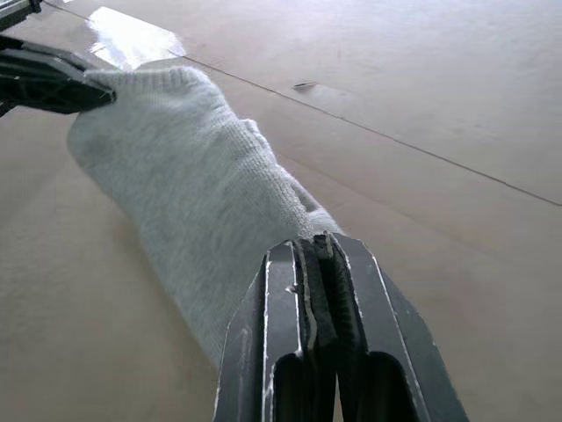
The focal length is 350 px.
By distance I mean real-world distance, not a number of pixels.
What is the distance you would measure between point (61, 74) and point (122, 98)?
3.2 centimetres

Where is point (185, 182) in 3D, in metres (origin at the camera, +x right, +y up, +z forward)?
(-0.042, 0.012, 0.152)

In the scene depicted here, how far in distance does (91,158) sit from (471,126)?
0.208 metres

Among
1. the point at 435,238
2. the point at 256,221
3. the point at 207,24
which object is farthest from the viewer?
the point at 207,24

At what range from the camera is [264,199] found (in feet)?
0.392

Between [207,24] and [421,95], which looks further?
[207,24]

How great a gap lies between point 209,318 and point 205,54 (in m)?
0.262

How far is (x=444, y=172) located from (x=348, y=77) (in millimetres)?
103

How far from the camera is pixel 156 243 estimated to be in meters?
0.156

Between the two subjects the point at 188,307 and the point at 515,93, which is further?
the point at 515,93

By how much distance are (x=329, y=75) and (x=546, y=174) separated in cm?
15.0

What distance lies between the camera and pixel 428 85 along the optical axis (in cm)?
21.9

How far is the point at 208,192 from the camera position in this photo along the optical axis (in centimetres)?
14.0

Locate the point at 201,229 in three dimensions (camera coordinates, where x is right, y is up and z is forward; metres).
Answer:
(-0.032, -0.008, 0.139)

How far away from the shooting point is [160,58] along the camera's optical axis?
0.325 meters

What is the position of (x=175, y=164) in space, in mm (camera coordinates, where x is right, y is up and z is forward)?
(-49, 21, 159)

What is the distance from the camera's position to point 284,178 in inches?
4.82

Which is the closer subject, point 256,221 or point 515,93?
point 256,221

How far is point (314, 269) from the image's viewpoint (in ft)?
0.249

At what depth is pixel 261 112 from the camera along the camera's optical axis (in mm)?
246

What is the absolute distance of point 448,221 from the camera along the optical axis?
167 mm

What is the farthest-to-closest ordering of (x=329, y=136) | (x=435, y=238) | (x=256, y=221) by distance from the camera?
(x=329, y=136) > (x=435, y=238) > (x=256, y=221)

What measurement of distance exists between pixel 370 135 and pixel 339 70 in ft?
0.230
